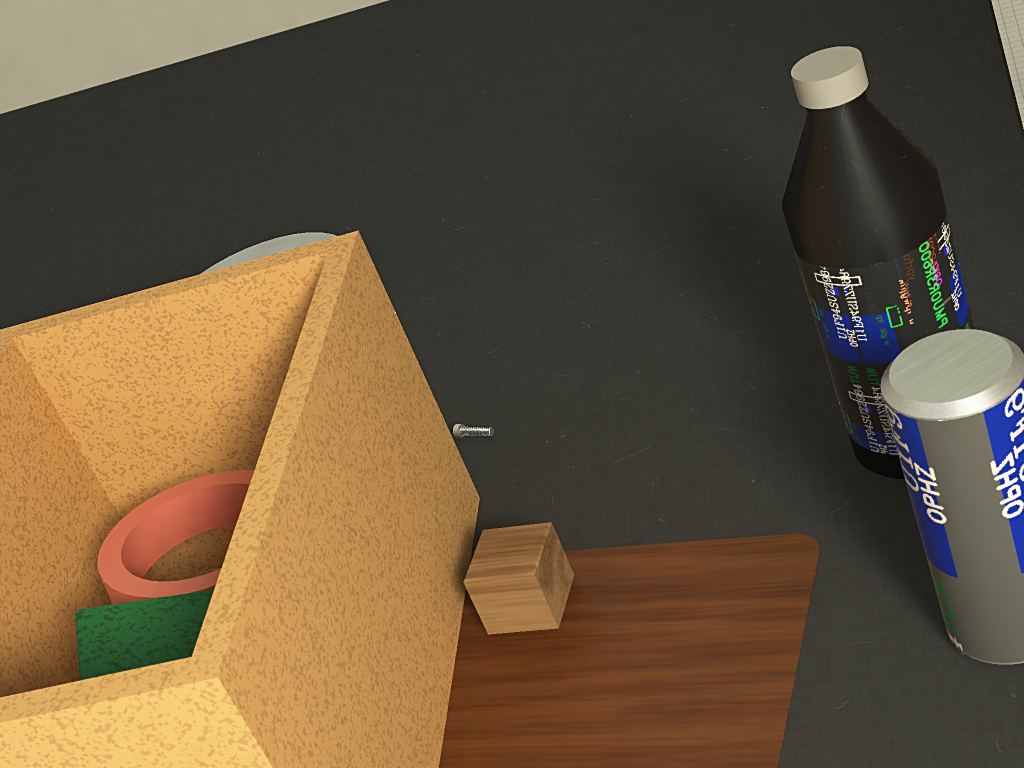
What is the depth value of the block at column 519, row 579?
76.1 cm
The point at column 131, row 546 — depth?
78.8 cm
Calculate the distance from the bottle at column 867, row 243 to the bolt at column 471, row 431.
29.6 cm
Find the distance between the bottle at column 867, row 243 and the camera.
70.7 cm
